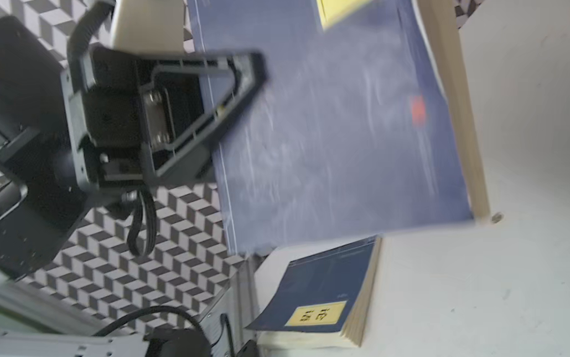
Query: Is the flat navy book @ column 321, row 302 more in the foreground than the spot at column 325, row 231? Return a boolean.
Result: False
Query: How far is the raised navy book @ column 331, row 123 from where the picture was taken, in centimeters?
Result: About 14.7 centimeters.
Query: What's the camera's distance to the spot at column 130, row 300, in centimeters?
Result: About 68.1 centimeters.
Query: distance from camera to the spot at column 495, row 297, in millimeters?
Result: About 299 millimeters.
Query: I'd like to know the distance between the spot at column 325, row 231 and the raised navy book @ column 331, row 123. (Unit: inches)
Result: About 1.6 inches.
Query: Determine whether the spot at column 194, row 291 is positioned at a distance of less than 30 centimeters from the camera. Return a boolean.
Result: False
